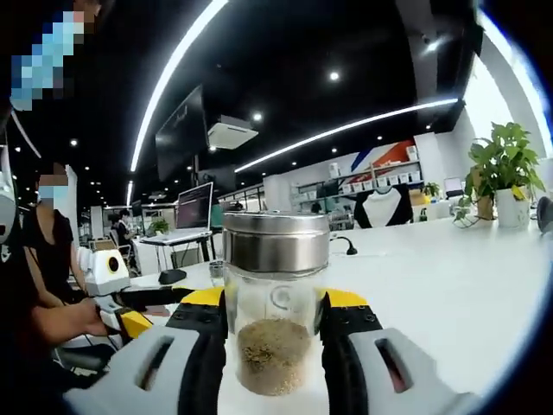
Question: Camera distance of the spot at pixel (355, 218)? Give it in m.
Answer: The spot at pixel (355, 218) appears at a camera distance of 1.3 metres.

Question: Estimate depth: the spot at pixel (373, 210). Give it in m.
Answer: The spot at pixel (373, 210) has a depth from the camera of 1.1 metres.

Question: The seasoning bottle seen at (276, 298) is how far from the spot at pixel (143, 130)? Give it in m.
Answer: As the crow flies, the spot at pixel (143, 130) to the seasoning bottle seen at (276, 298) is 3.4 metres.

